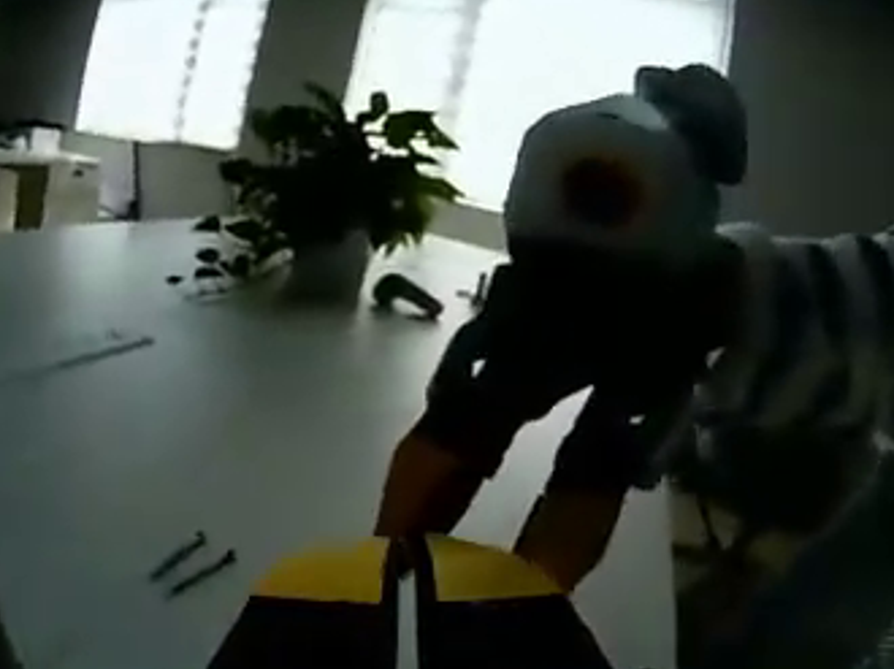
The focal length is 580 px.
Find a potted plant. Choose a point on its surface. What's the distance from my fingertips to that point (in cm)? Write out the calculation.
Where the fingertips would meet: at (413, 555), depth: about 11.6 cm
Potted plant: at (337, 188), depth: about 92.8 cm
Ahead = object depth - fingertip depth = 92.8 - 11.6 = 81.2 cm
Right of the fingertips: about -10.2 cm
Down from the fingertips: about -22.0 cm
Distance = sqrt(ahead^2 + right^2 + down^2) = sqrt(81.2^2 + (-10.2)^2 + (-22.0)^2) = 84.7 cm
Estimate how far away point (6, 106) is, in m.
4.165
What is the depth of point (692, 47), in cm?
214.0
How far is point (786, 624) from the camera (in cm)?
21.8
